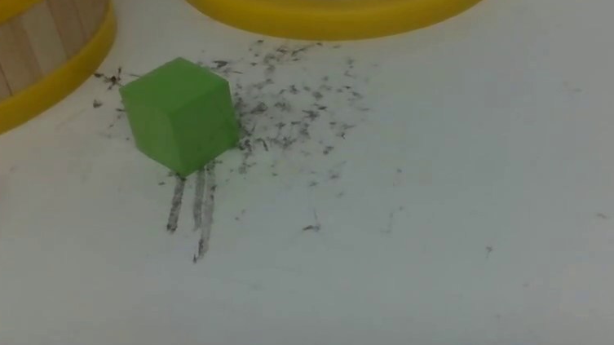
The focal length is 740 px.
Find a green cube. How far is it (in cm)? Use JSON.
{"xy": [178, 104], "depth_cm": 31.8}
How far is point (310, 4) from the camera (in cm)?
41.2
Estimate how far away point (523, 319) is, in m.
0.269
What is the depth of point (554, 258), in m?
0.290
